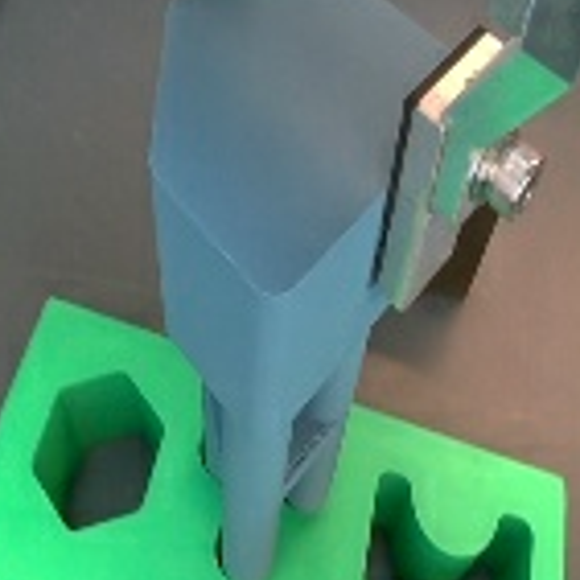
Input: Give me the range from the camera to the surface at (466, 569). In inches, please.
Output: It's about 10.5 in away.
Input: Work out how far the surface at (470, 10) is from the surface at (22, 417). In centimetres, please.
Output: Best guess: 36.1 cm.
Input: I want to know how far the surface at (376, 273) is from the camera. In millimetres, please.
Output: Roughly 158 mm.
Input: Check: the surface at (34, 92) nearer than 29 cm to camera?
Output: No.
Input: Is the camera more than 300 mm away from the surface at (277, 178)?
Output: No.
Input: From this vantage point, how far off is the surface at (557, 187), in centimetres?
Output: Its depth is about 39.5 cm.
